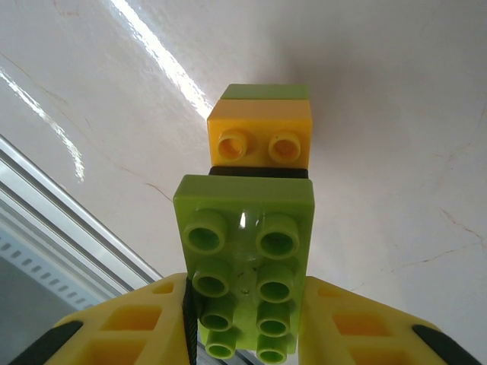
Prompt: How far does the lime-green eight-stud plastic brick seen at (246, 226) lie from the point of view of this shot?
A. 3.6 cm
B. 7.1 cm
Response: B

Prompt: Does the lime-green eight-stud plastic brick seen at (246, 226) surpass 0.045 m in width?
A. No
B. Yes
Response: A

